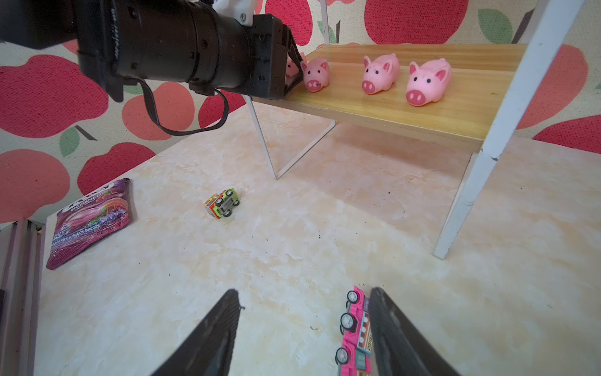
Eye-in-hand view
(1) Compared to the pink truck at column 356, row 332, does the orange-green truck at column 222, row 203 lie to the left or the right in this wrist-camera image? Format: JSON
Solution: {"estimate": "left"}
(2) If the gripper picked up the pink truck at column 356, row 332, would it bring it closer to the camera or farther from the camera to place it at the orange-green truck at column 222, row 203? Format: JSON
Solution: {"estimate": "farther"}
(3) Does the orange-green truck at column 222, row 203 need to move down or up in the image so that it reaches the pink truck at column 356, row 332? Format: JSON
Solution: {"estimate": "down"}
